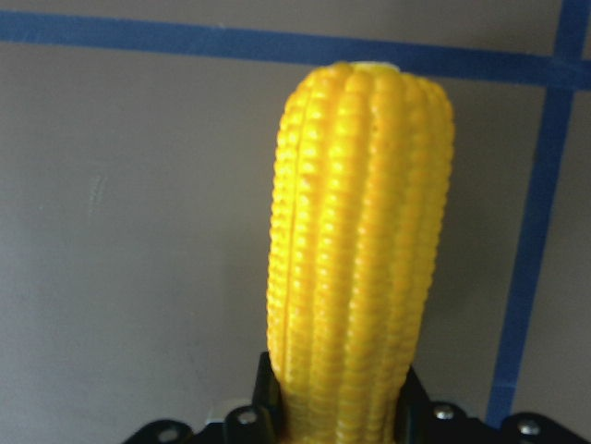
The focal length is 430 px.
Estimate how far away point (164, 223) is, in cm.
15.6
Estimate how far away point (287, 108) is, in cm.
11.8
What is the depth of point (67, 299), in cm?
16.3
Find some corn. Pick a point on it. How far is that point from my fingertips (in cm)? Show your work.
Where the fingertips would meet: at (330, 377), depth: about 16.0 cm
Corn: at (364, 153), depth: about 10.3 cm
Ahead = object depth - fingertip depth = 10.3 - 16.0 = -5.7 cm
Right of the fingertips: about 0.4 cm
Down from the fingertips: about -7.5 cm
Distance = sqrt(ahead^2 + right^2 + down^2) = sqrt((-5.7)^2 + 0.4^2 + (-7.5)^2) = 9.4 cm
